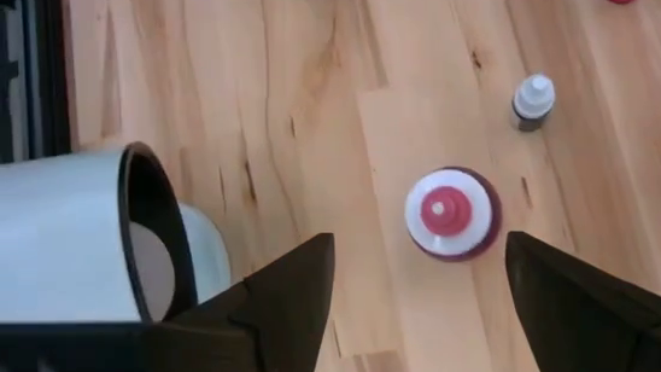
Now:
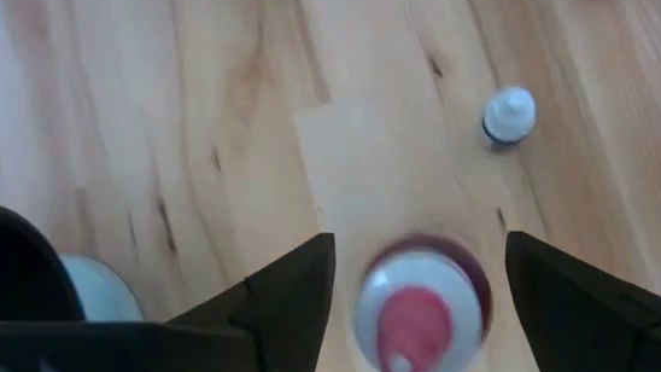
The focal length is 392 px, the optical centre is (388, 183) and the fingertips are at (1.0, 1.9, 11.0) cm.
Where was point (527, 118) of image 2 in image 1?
[547, 99]
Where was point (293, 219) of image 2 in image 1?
[352, 178]
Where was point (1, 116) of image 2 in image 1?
[126, 90]
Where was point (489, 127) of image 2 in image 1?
[517, 108]
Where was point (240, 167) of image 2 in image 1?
[312, 136]
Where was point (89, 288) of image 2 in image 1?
[191, 224]
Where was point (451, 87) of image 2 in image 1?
[489, 78]
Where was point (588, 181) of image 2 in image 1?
[599, 159]
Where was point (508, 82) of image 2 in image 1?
[535, 72]
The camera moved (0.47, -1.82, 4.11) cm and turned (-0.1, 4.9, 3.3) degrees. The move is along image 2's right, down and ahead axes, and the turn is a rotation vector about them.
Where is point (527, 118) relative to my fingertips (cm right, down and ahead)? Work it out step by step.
Match in image 1: (547, 99)
Lens distortion: small
Corrected for the turn = (547, 99) rotated by (0.1, -4.9, -3.3) degrees = (504, 93)
Disparity in y = 93 - 118 = -25 px
Pixels from centre = 93 - 183 = -90 px
Depth = (focal length · move down - pixels from centre · move ahead) / disparity = (392 · (-1.82) - (-90) · 4.11) / (-25) = (-713.44 - (-369.9)) / (-25) = -343.54 / (-25) = 13.7 cm
Right of the camera = (x - centre x) · depth / focal length = (527 - 388) · 13.7 / 392 = 4.9 cm
Down from the camera = (y - centre y) · depth / focal length = (118 - 183) · 13.7 / 392 = -2.3 cm
From the fingertips = (right, down, depth) - fingertips = (4.9, -2.3, 13.7) - (1.0, 1.9, 11.0) = (3.9, -4.2, 2.7) cm
If I closed now, would that point be between the fingertips? no
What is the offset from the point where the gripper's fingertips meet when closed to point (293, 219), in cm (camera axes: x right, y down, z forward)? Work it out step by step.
Match in image 1: (352, 178)
Lens distortion: small
Corrected for the turn = (352, 178) rotated by (0.1, -4.9, -3.3) degrees = (318, 180)
Disparity in y = 180 - 219 = -39 px
Pixels from centre = 180 - 183 = -3 px
Depth = (focal length · move down - pixels from centre · move ahead) / disparity = (392 · (-1.82) - (-3) · 4.11) / (-39) = (-713.44 - (-12.33)) / (-39) = -701.11 / (-39) = 18.0 cm
Right of the camera = (x - centre x) · depth / focal length = (293 - 388) · 18.0 / 392 = -4.4 cm
Down from the camera = (y - centre y) · depth / focal length = (219 - 183) · 18.0 / 392 = 1.7 cm
From the fingertips = (right, down, depth) - fingertips = (-4.4, 1.7, 18.0) - (1.0, 1.9, 11.0) = (-5.4, -0.2, 7.0) cm
If I closed now, would that point be between the fingertips? no
